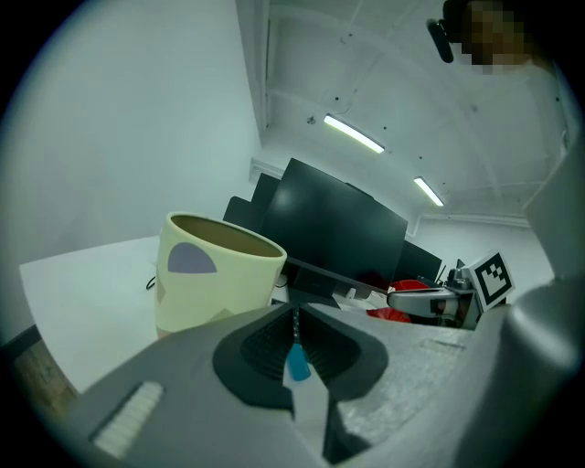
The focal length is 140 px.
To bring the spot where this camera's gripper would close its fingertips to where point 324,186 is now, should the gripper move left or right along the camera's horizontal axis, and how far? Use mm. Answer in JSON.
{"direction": "right", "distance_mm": 96}

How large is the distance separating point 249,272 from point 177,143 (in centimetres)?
137.7

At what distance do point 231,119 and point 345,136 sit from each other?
2381mm

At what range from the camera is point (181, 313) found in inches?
4.21

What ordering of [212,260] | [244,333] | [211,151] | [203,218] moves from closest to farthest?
[244,333] → [212,260] → [203,218] → [211,151]

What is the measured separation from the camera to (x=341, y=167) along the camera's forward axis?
3.118m

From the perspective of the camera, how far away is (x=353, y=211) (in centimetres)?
44.2

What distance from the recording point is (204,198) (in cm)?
158.2

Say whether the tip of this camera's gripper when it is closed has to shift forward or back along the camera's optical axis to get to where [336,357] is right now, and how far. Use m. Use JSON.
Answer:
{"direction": "back", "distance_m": 0.050}

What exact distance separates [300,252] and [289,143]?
3409 millimetres

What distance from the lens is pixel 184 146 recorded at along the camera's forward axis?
0.893 m

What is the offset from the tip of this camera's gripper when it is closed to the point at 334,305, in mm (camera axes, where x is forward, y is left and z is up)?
(357, -144, -210)

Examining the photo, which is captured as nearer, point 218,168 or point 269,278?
point 269,278

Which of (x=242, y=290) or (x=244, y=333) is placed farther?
(x=242, y=290)

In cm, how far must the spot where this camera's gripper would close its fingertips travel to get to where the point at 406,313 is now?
17.1

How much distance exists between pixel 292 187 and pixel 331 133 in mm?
3205

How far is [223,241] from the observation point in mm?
257

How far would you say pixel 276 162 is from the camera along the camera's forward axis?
9.687 feet

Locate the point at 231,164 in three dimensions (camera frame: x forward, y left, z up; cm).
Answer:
(192.3, 96.1, 111.4)

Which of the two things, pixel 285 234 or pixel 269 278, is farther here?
pixel 285 234

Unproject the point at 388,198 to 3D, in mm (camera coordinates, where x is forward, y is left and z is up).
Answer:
(3267, -2619, 988)

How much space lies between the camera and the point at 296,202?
1.371ft

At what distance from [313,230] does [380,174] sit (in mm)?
3818

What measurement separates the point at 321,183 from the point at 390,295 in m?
0.370

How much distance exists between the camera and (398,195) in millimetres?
3294

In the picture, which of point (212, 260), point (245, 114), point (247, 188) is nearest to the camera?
point (212, 260)

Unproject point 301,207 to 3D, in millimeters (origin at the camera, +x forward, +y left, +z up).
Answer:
(419, -25, 86)
